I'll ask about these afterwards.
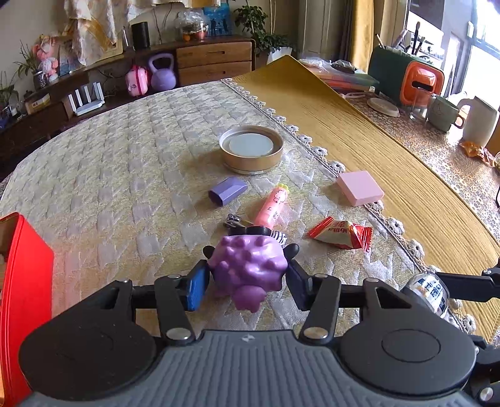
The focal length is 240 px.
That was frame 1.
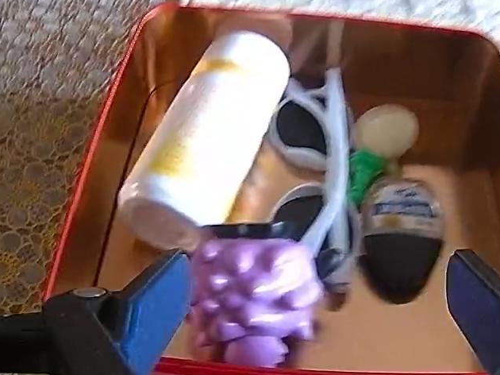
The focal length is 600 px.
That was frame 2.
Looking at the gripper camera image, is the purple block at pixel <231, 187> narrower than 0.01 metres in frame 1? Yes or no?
no

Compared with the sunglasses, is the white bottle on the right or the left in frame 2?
left

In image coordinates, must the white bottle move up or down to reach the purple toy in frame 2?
down

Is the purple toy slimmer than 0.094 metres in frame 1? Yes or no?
yes

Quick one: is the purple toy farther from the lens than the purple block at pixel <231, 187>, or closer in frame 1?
closer

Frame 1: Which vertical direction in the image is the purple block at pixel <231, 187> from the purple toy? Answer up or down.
up

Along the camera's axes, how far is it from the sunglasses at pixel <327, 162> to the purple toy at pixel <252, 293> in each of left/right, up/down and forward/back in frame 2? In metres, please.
left 0.026 metres / down 0.039 metres / back 0.075 metres

